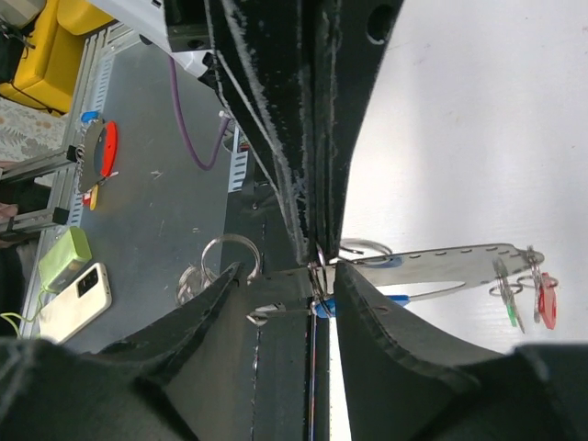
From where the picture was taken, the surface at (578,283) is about 32.0 cm away.
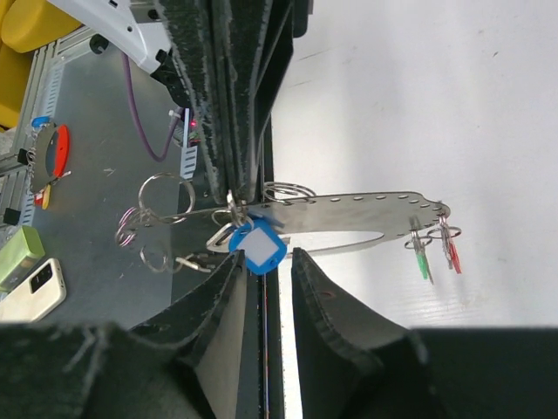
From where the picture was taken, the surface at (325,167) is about 45.9 cm away.
